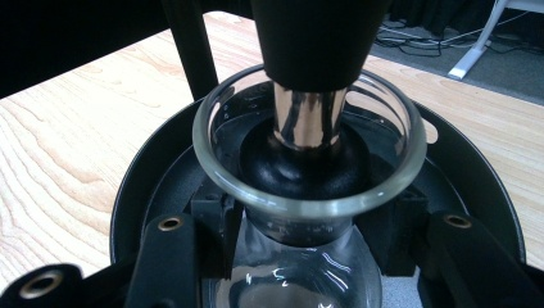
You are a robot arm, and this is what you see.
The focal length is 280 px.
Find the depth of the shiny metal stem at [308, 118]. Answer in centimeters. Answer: 6.3 centimetres
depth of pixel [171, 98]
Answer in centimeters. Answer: 32.4 centimetres
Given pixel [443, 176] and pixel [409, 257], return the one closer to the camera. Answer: pixel [409, 257]
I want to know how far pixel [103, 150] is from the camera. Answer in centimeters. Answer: 26.9 centimetres
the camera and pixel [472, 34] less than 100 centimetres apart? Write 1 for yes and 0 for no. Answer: 0
